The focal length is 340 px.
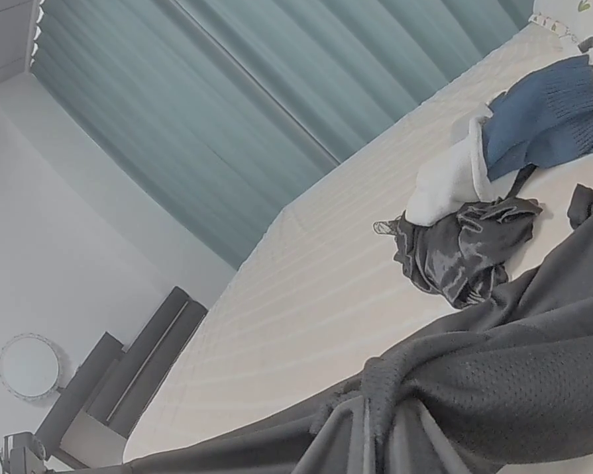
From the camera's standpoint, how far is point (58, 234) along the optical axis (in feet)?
8.732

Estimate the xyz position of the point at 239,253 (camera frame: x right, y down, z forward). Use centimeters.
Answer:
(-49.8, 14.8, 302.5)

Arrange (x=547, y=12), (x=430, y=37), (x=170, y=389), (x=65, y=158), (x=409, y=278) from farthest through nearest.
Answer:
(x=65, y=158), (x=430, y=37), (x=170, y=389), (x=547, y=12), (x=409, y=278)

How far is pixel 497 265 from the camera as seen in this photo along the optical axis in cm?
32.9

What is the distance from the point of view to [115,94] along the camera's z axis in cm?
238.6

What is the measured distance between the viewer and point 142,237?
2864 mm

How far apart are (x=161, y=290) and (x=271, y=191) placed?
4.633 feet

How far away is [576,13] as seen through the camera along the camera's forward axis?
440 mm

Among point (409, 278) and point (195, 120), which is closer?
point (409, 278)

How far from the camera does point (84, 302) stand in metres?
2.640

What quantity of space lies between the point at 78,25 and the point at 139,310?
7.397 ft

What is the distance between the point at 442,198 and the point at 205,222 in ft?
8.796

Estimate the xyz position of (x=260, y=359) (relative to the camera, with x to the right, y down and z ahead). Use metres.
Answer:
(-0.084, 0.264, 0.735)

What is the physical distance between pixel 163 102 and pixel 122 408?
6.990 feet

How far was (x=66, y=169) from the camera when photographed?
2.654m

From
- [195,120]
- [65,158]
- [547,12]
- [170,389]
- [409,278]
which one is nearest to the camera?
[409,278]

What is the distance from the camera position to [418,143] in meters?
0.917

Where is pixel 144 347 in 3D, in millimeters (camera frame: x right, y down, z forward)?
(-1179, 834, 2541)

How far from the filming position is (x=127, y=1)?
181.6cm

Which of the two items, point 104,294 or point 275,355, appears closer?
point 275,355

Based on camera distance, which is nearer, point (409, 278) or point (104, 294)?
point (409, 278)

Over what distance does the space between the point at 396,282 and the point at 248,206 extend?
2.142m

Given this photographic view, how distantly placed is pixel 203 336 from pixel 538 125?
129.2 centimetres
